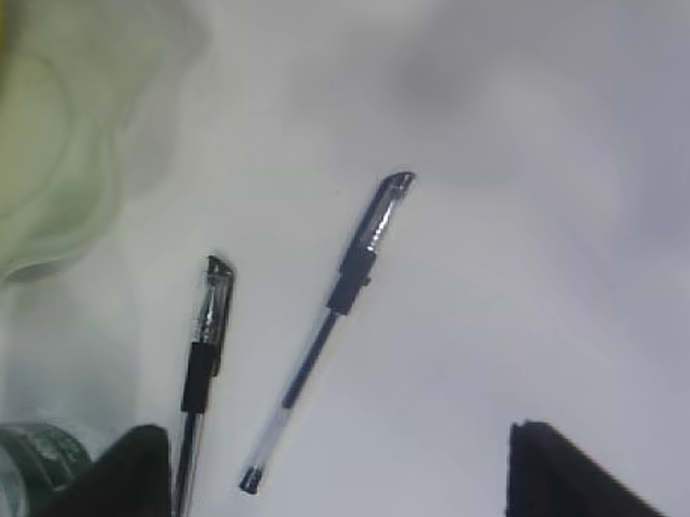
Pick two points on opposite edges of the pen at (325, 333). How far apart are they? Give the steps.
Actual size ≈ 15.0 cm
Endpoints: (251, 493), (401, 173)
Apparent size = √((401 - 251)² + (493 - 173)²) = 353 px
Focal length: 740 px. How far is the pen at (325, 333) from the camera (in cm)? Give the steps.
Distance = focal length · actual size / apparent size = 740 · 15.0 / 353 = 31.4 cm
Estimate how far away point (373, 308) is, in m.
0.316
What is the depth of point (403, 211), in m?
0.323
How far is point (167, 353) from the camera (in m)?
0.327
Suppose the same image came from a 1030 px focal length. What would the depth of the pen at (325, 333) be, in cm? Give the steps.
Distance = focal length · actual size / apparent size = 1030 · 15.0 / 353 = 43.8 cm
